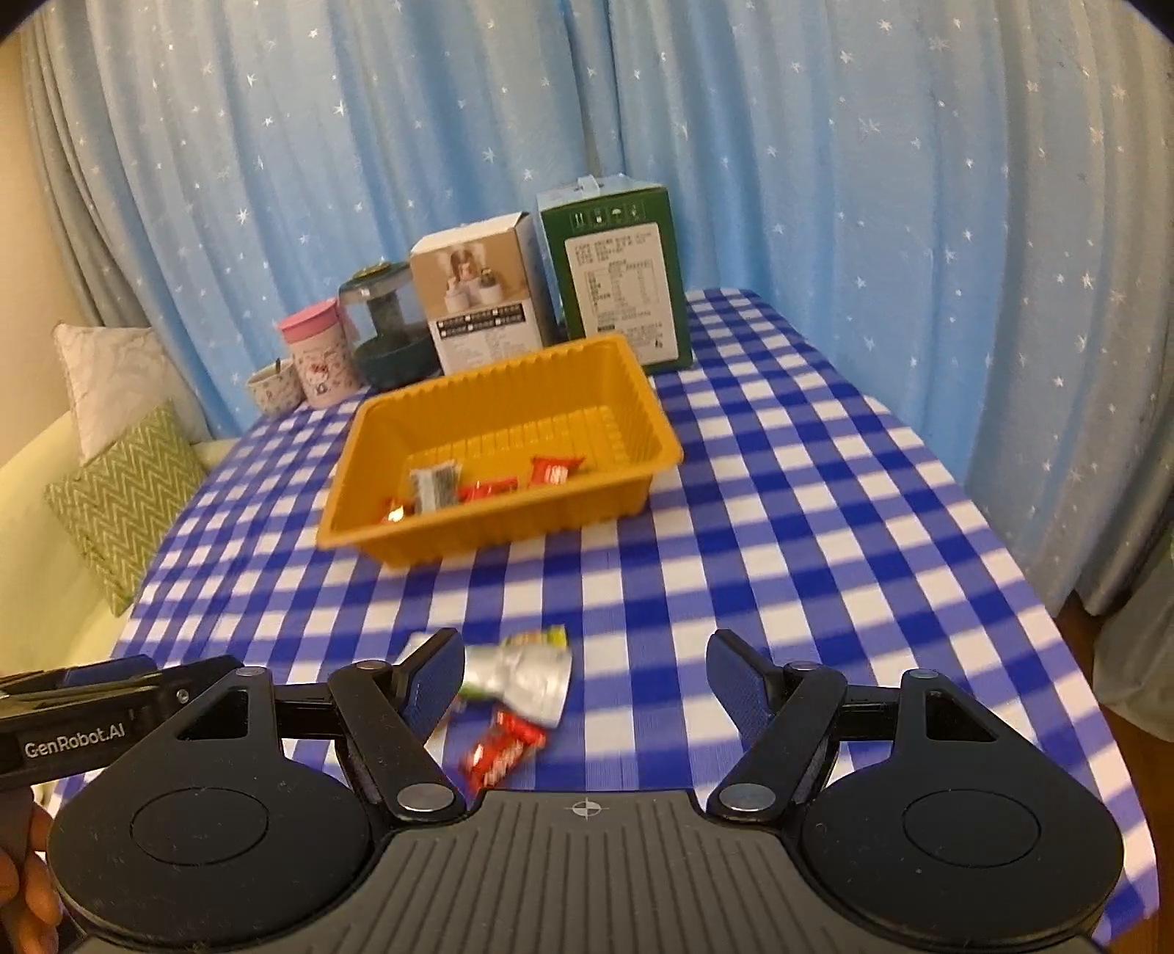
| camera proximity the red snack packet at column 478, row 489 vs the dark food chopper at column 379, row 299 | The red snack packet. |
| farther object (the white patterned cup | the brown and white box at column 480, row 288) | The white patterned cup. |
